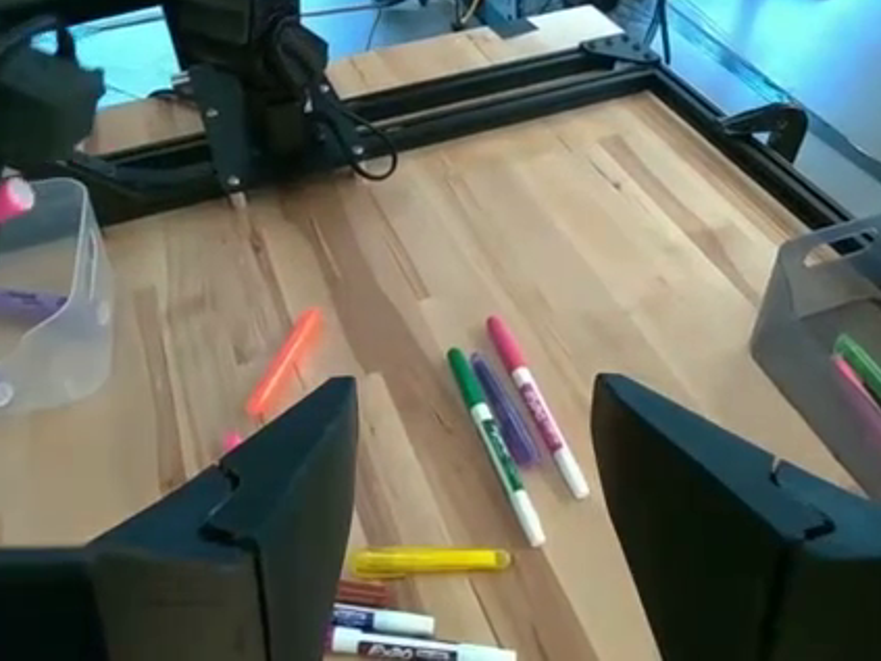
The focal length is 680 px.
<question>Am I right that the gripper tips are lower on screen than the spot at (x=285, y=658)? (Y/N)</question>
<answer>N</answer>
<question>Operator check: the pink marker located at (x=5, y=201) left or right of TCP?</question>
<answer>left</answer>
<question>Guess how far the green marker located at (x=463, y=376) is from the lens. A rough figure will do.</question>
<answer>43 cm</answer>
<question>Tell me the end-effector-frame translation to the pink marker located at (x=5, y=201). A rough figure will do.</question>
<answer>left: 22 cm, down: 2 cm and forward: 23 cm</answer>
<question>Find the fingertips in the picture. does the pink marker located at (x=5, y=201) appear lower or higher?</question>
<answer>higher</answer>
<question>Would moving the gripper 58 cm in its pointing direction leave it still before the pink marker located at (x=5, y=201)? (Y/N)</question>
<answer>N</answer>
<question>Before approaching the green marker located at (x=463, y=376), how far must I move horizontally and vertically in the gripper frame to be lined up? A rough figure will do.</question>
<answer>right: 2 cm and down: 15 cm</answer>
